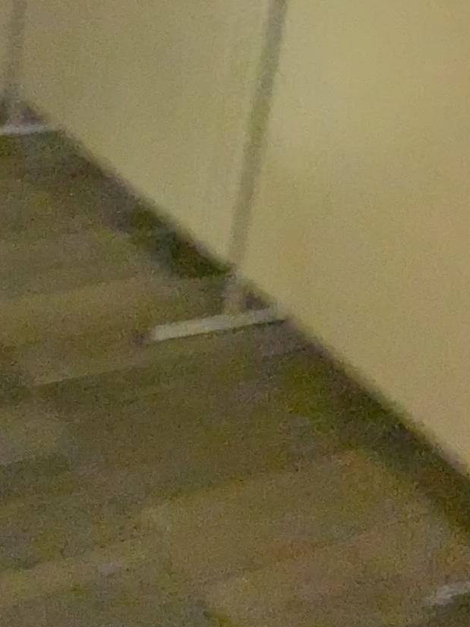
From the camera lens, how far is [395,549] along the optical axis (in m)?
2.10

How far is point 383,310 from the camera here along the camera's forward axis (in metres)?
2.25

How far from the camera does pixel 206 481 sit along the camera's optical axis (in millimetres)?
2194

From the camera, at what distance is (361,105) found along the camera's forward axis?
2.22 meters

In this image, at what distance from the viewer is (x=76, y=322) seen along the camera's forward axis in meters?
2.63

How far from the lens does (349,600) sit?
1973 millimetres

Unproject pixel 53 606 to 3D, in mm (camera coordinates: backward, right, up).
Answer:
(-1855, -268, -427)

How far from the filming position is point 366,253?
7.44ft

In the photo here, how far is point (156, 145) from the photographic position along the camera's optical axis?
2.90 metres

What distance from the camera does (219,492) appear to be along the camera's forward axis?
217 centimetres
